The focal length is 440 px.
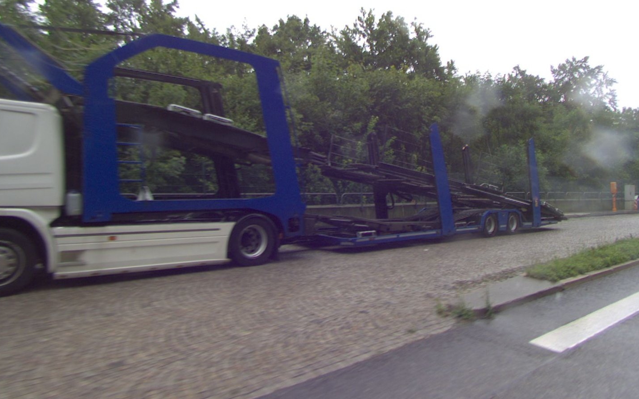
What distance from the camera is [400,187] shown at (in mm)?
14224

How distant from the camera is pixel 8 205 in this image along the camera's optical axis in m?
6.11

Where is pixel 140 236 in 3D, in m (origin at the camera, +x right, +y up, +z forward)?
(-2.83, -0.56, 7.10)

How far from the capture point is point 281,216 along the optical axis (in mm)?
8703

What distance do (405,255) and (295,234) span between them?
8.24ft

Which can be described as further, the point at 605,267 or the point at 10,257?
the point at 605,267

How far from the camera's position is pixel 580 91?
4990 centimetres

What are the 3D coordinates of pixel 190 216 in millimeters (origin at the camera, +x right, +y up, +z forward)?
(-2685, -337, 9280)

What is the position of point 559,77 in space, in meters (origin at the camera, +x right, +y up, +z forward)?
(25.82, 12.61, 46.42)

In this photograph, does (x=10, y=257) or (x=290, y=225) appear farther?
(x=290, y=225)

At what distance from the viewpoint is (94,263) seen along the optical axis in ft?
21.9

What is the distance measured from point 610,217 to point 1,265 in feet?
84.2

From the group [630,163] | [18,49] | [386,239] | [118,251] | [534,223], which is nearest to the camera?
[18,49]

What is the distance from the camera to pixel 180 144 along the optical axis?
9.86m

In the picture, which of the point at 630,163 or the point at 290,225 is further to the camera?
the point at 630,163

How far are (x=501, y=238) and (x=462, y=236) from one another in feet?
3.67

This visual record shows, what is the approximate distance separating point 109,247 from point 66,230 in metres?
0.63

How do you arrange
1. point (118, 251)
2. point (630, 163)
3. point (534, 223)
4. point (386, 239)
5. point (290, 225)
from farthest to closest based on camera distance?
point (630, 163) > point (534, 223) > point (386, 239) > point (290, 225) > point (118, 251)

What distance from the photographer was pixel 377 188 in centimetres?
1382

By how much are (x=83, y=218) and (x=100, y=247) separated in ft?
1.58

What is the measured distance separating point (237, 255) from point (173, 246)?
122cm

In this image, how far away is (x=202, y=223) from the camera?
7772mm

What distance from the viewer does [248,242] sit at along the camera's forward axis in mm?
8589
